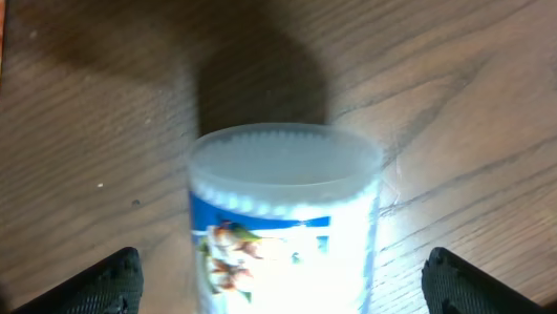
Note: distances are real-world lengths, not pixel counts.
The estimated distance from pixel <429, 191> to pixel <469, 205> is 0.03 m.
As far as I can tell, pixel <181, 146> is 0.17 m from the camera.
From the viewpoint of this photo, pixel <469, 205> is 0.20 m away.
